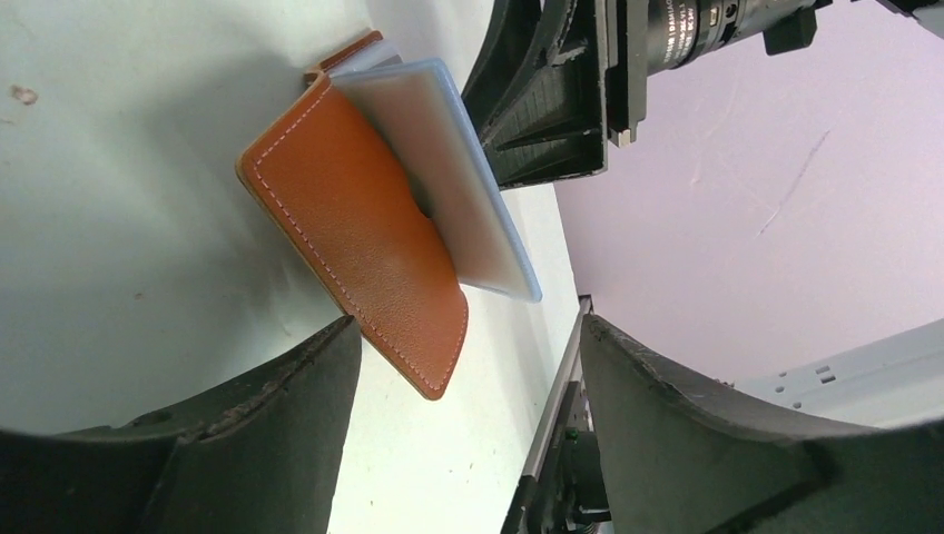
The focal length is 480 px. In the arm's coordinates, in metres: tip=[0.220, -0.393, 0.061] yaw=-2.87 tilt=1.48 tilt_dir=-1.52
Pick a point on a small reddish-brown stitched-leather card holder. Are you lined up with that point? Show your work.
Small reddish-brown stitched-leather card holder: pixel (320, 171)
Going straight down, the gripper lands at: (398, 335)
Offset right in the image ≈ -0.044 m
Offset up in the image ≈ 0.037 m
Image right, in the arm's axes = (cos(yaw), sin(yaw)) = (cos(-2.87), sin(-2.87)) = (-0.963, -0.268)
Image up, in the arm's axes = (-sin(yaw), cos(yaw)) = (0.268, -0.963)
Move = offset right × image right + offset up × image up = -0.044 × (-0.963, -0.268) + 0.037 × (0.268, -0.963) = (0.052, -0.024) m
Goal = tip + move = (0.220, -0.393) + (0.052, -0.024) = (0.272, -0.417) m
Distance to move = √(0.052² + (-0.024)²) = 0.057 m
Lined up (within 0.02 m)? 0.057 ≥ 0.02, so no
